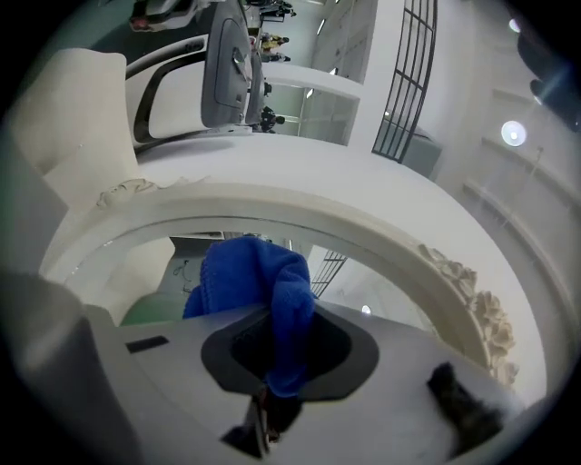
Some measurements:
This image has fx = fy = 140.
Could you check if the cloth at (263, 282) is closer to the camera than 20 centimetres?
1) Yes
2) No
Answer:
1)
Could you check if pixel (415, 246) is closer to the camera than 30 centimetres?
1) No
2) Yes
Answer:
2)
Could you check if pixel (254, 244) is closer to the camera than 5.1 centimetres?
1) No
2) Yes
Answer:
1)
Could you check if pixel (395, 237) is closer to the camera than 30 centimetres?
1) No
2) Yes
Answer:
2)
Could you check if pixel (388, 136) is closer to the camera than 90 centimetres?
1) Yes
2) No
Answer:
2)
